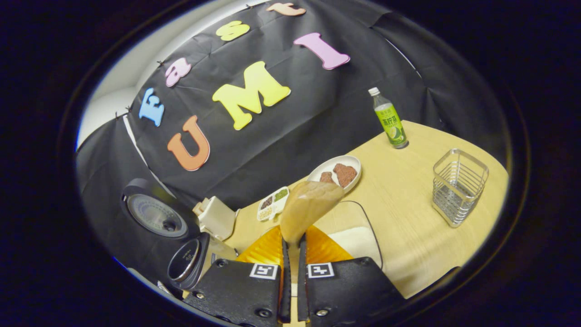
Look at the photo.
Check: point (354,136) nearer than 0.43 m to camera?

No

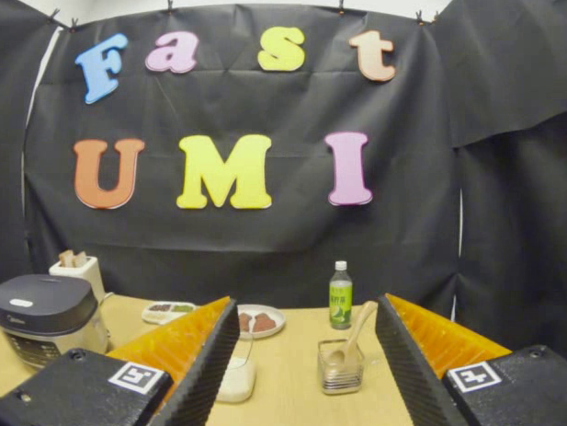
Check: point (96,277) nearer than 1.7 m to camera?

Yes

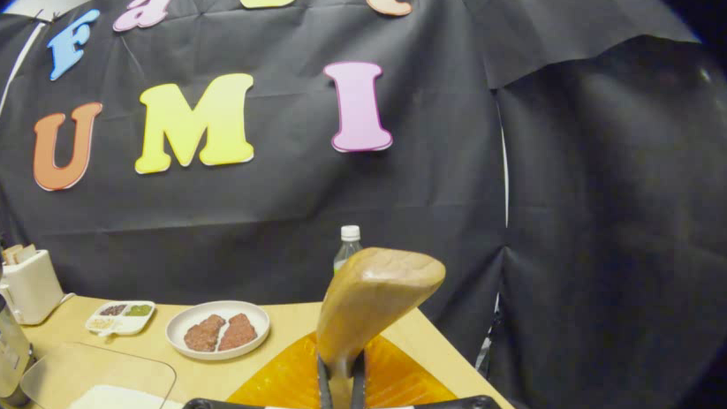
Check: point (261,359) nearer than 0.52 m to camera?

Yes

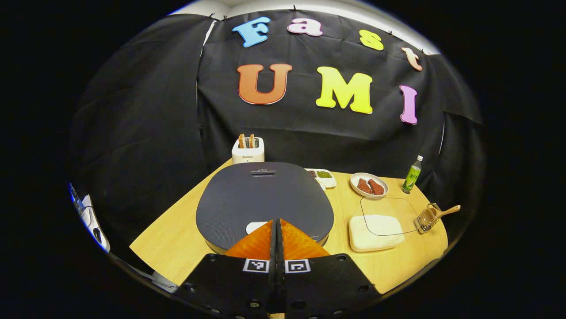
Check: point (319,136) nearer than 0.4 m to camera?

No

